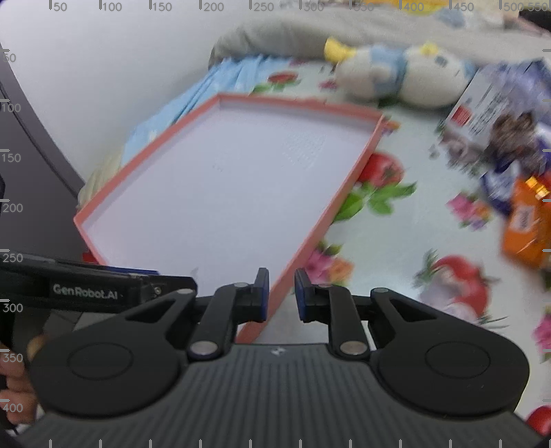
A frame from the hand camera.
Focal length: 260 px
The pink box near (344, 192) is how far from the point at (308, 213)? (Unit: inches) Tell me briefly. Looks like 1.7 in.
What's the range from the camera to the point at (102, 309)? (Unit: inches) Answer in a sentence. I'd estimate 3.7 in.
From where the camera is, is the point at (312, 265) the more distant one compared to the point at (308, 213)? No
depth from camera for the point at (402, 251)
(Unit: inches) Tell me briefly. About 8.4 in.
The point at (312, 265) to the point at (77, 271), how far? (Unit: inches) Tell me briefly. About 7.3 in, straight-line.
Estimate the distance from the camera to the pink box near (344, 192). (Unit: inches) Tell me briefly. About 9.8 in.
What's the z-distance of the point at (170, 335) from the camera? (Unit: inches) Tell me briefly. About 2.5 in.
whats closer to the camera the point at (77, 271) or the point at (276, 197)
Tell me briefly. Should be the point at (77, 271).
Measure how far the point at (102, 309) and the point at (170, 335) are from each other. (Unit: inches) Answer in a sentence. I get 2.4 in.
